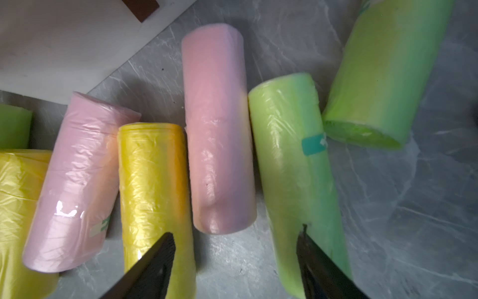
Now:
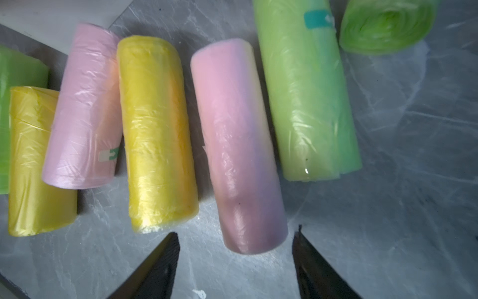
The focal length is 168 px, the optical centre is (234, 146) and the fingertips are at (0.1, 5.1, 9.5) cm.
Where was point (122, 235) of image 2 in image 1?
out of view
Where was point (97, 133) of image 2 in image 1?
[90, 211]
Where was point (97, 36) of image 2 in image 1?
[95, 113]
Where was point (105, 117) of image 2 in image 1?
[100, 193]
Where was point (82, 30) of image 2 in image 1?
[78, 103]
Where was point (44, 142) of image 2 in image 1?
[26, 213]
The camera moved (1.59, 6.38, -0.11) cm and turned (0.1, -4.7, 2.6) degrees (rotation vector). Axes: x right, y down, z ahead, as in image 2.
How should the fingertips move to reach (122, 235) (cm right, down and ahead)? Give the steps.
Match in image 1: out of view, so can't triangulate
Depth by eye ≈ 17.7 cm
Right of the camera ≈ -11.8 cm
Down from the camera ≈ 8.7 cm
Offset = (right, down, depth) - fingertips = (-11.8, 8.7, 17.7) - (0.1, 5.1, 9.5) = (-11.9, 3.6, 8.2) cm
If I closed now, would that point be between the fingertips? no
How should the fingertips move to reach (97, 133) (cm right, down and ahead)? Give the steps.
Match in image 1: (90, 211)
Lens distortion: small
Corrected for the turn = (90, 211) rotated by (-0.1, 4.7, -2.6) degrees = (115, 213)
Shift in y = 213 - 133 = 80 px
Pixels from centre = 213 - 146 = 67 px
Depth = (focal length · move down - pixels from centre · move ahead) / shift = (168 · 6.38 - 67 · (-0.11)) / 80 = (1071.84 - (-7.37)) / 80 = 1079.21 / 80 = 13.5 cm
Right of the camera = (x - centre x) · depth / focal length = (97 - 234) · 13.5 / 168 = -11.0 cm
Down from the camera = (y - centre y) · depth / focal length = (133 - 146) · 13.5 / 168 = -1.0 cm
Offset = (right, down, depth) - fingertips = (-11.0, -1.0, 13.5) - (0.1, 5.1, 9.5) = (-11.1, -6.1, 4.0) cm
If I closed now, would that point be between the fingertips? no
